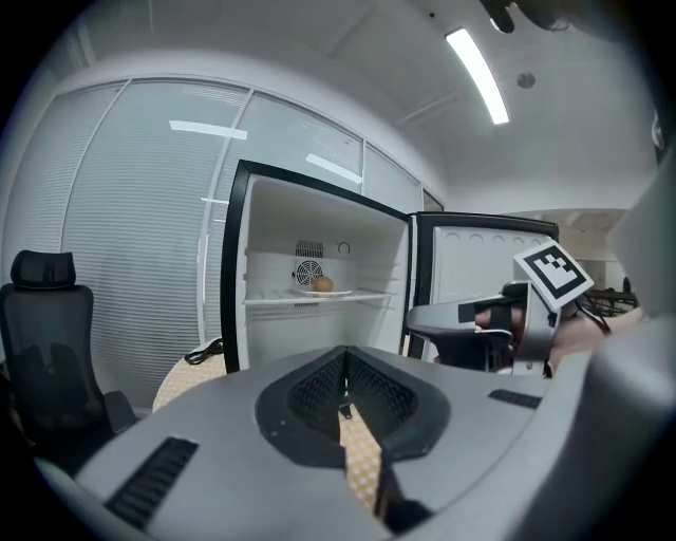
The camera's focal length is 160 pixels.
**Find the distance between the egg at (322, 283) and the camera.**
36.9 centimetres.

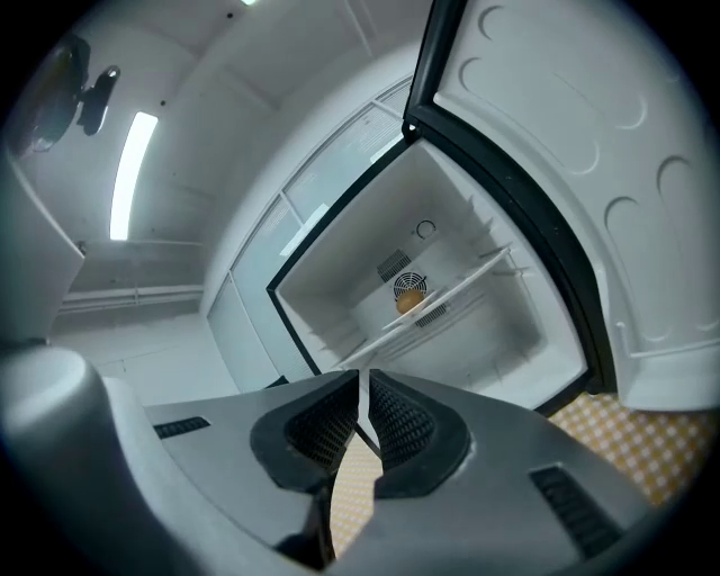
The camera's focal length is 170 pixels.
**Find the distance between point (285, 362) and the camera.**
138.2 centimetres.

